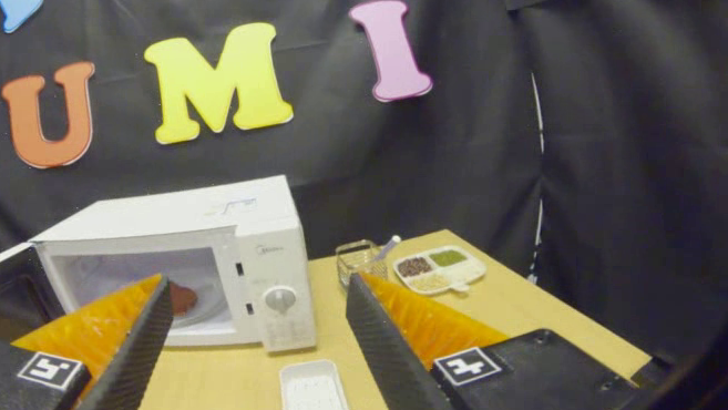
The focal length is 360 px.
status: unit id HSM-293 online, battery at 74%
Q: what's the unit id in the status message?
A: the unit id is HSM-293.
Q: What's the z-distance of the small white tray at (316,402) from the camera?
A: About 38 cm.
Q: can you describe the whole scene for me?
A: a white microwave with its door open sits on a light wood-coloured table, with something reddish-brown inside it. to its right there's a small wire basket and a divided white dish holding different coloured contents, and a white tray sits nearer the front. two gripper fingers with orange inner parts reach in from the bottom, and big colourful letters hang on a black cloth behind everything.
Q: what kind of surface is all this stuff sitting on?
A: a light wood-coloured tabletop
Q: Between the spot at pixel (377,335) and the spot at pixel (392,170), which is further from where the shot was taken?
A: The spot at pixel (392,170).
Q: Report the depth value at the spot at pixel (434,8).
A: About 85 cm.
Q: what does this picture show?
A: it shows a gripper in front of an open white microwave on a table, with a wire basket and white dishes nearby and colourful letters on a black backdrop.
